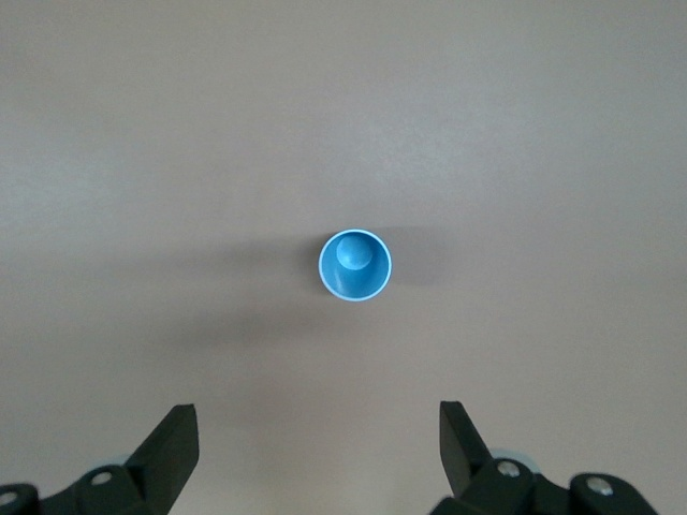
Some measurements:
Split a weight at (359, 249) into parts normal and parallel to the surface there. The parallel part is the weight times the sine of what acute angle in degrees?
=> 3
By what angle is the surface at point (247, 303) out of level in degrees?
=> 0
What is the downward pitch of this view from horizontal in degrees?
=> 81
